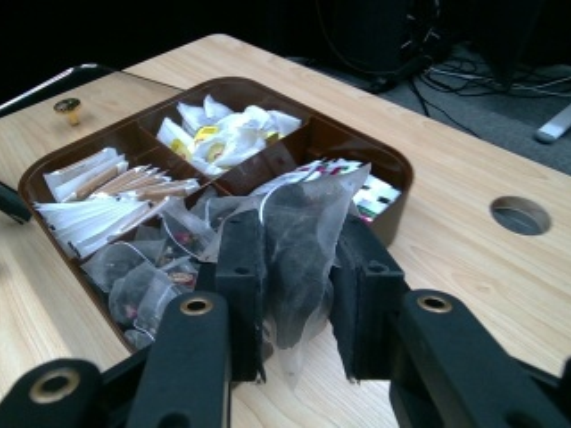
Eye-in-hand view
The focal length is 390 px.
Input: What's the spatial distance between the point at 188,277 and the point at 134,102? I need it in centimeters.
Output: Approximately 34.5 centimeters.
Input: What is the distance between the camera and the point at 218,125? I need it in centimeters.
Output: Approximately 38.4 centimeters.
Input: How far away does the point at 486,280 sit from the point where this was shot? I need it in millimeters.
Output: Approximately 317 millimeters.
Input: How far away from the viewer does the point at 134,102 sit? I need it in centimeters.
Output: Approximately 51.3 centimeters.
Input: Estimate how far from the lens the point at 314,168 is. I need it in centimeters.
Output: Approximately 33.3 centimeters.
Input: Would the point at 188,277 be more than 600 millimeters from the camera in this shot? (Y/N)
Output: N.
